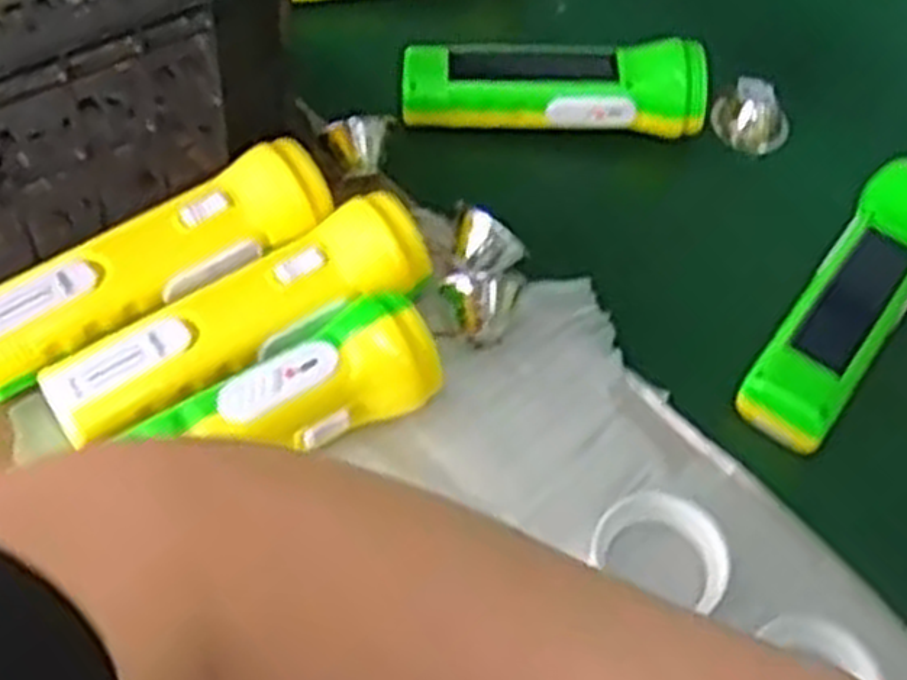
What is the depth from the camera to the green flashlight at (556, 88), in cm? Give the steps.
Edges: (399, 88), (710, 88)
True size across the view ~ 16.9 cm
Apparent size = 710 - 399 = 311 px
Focal length ~ 1150 px
Distance from the camera = focal length * true size / apparent size = 1150 * 16.9 / 311 = 62.5 cm
